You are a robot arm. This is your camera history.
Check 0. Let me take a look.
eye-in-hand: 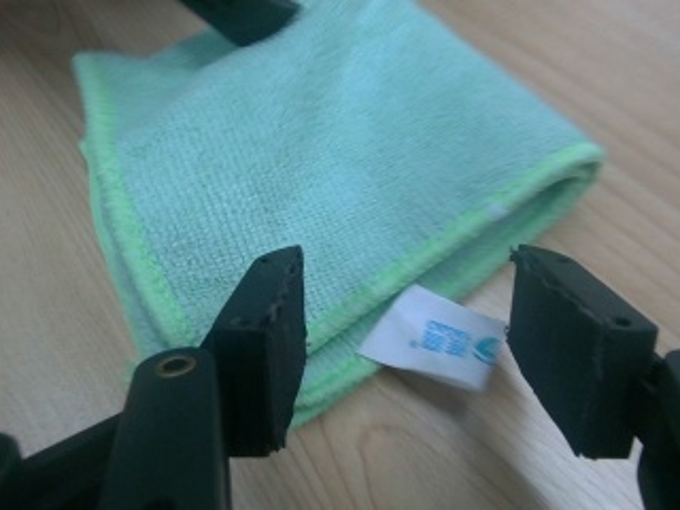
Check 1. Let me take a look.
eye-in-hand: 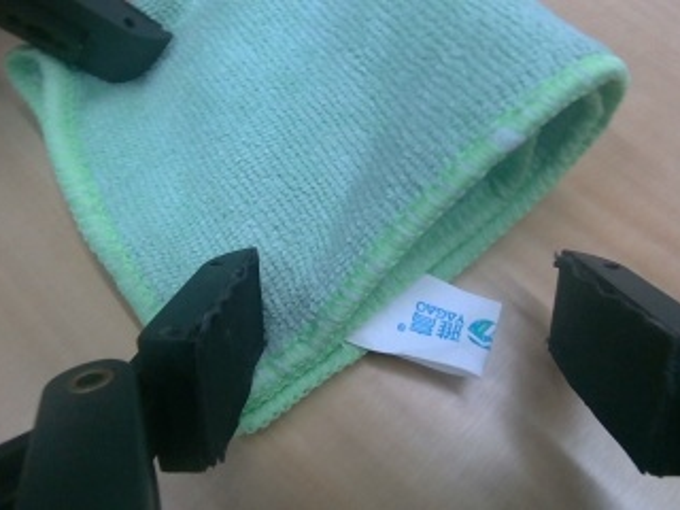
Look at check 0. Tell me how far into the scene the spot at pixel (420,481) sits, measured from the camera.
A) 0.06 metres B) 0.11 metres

B

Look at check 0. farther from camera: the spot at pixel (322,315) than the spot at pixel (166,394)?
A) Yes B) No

A

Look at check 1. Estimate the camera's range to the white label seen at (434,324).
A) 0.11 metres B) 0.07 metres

A

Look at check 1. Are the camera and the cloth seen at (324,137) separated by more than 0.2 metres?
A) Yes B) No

B

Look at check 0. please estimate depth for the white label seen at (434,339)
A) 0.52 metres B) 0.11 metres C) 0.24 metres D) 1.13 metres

B

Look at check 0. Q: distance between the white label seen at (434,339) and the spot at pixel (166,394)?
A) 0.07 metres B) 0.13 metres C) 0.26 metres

A

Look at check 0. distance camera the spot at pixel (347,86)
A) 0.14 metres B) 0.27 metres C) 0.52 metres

A

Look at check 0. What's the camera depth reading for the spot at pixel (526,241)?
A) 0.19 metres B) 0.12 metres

B

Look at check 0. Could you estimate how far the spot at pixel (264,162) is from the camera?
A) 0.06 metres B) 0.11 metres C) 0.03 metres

B

